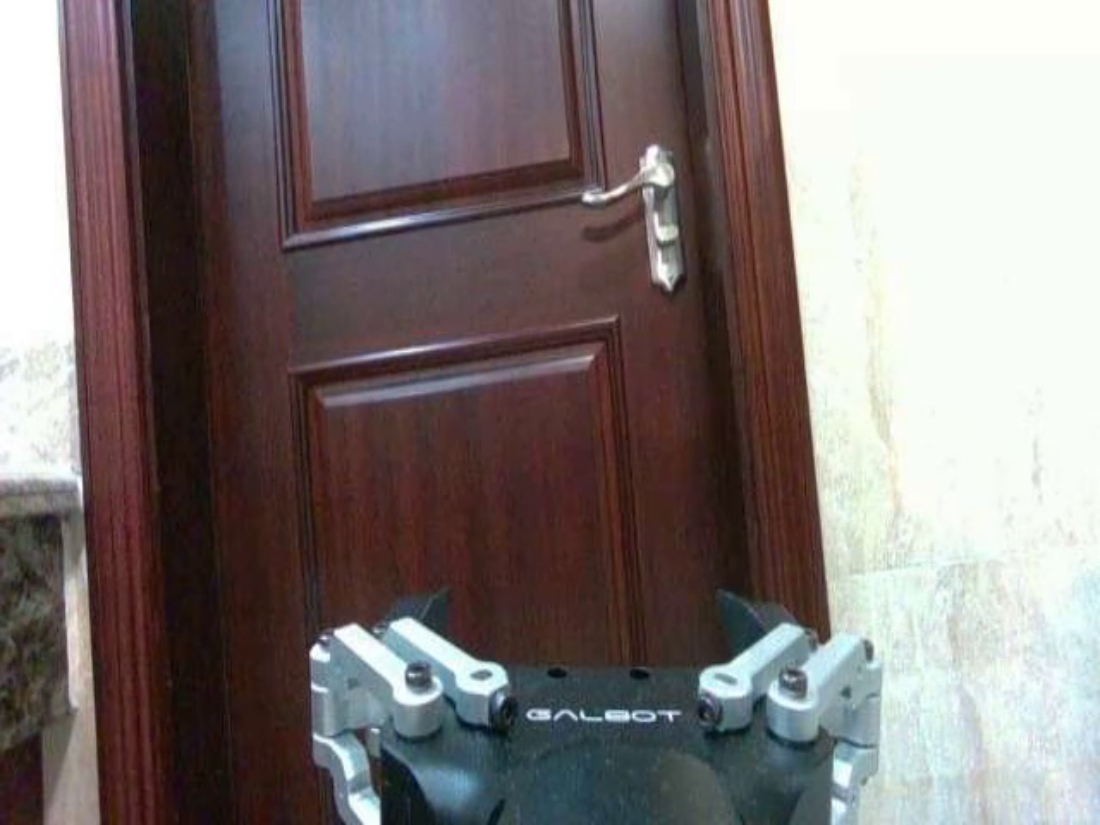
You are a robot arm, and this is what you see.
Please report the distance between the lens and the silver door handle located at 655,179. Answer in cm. 71.9 centimetres
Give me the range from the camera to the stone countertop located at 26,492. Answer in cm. 56.0 centimetres
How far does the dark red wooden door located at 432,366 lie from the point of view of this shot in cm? 73.1 centimetres
